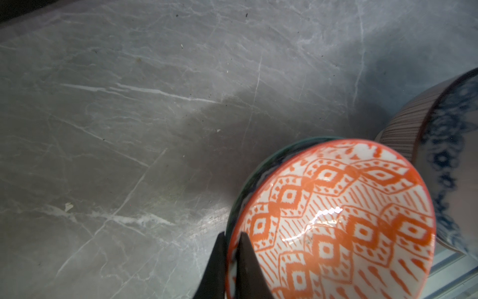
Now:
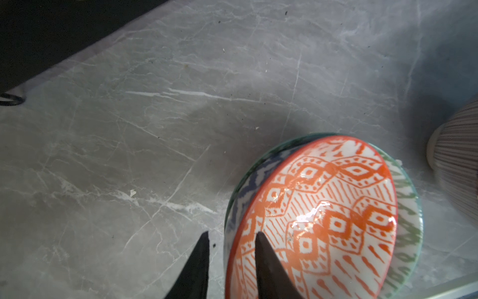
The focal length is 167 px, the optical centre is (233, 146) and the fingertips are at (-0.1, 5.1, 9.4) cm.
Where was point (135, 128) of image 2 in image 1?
[73, 128]
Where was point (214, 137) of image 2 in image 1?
[171, 139]
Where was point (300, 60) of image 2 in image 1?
[261, 63]
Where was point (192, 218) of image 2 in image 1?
[145, 232]
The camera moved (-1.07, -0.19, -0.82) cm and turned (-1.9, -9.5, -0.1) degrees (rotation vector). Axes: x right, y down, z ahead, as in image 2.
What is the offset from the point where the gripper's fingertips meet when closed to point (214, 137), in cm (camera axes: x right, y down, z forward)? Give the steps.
Same point in image 1: (171, 139)
Lens distortion: small
With the camera's turn undone = (171, 139) rotated by (1.9, 9.5, 0.1) degrees = (201, 134)
Parallax in x = 201 − 214 = -13 px
Pixels from centre = 201 − 233 = -32 px
Depth = (focal length × move right − pixels from centre × move ahead) / parallax = (167 × (-1.07) − (-32) × (-0.82)) / (-13) = (-178.69 − 26.24) / (-13) = -204.93 / (-13) = 15.8 cm
Right of the camera = (x − centre x) × depth / focal length = (214 − 233) × 15.8 / 167 = -1.8 cm
Down from the camera = (y − centre y) × depth / focal length = (137 − 146) × 15.8 / 167 = -0.9 cm
Offset = (right, down, depth) − fingertips = (-1.8, -0.9, 15.8) − (-0.1, 5.1, 9.4) = (-1.7, -6.0, 6.4) cm
Would the fingertips close on that exact spot? no
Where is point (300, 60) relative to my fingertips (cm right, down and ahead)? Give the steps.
Same point in image 1: (261, 63)
Lens distortion: small
With the camera's turn undone = (261, 63) rotated by (1.9, 9.5, 0.1) degrees = (292, 52)
Parallax in x = 292 − 300 = -8 px, too small to triangulate
Estimated depth ≈ 14.4 cm
Right of the camera ≈ 5.9 cm
Down from the camera ≈ -6.9 cm
Offset = (right, down, depth) − fingertips = (5.9, -6.9, 14.4) − (-0.1, 5.1, 9.4) = (6.0, -12.0, 5.0) cm
Would the fingertips close on that exact spot? no
